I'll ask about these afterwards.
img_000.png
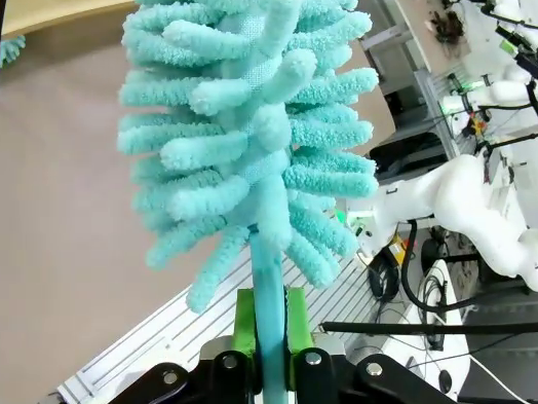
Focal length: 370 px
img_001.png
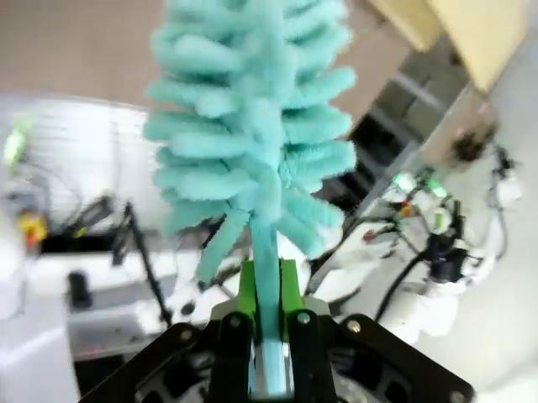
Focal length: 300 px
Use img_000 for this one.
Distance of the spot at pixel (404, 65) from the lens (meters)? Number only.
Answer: 3.31
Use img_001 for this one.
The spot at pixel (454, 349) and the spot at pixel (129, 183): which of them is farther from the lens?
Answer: spot at pixel (454, 349)
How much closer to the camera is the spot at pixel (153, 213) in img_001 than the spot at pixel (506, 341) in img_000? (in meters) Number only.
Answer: 1.69
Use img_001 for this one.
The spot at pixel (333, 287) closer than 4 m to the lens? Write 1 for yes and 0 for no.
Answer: 1
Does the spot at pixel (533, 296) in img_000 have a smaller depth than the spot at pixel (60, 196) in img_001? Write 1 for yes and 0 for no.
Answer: 0
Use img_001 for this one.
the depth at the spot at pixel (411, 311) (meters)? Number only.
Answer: 0.60
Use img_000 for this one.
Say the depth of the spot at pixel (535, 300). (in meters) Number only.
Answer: 2.91
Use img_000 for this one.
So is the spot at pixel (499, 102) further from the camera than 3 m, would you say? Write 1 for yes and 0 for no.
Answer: 0
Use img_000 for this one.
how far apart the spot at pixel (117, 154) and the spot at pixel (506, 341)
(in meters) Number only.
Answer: 3.42
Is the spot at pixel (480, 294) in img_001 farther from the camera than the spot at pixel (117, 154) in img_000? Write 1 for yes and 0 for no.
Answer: 1
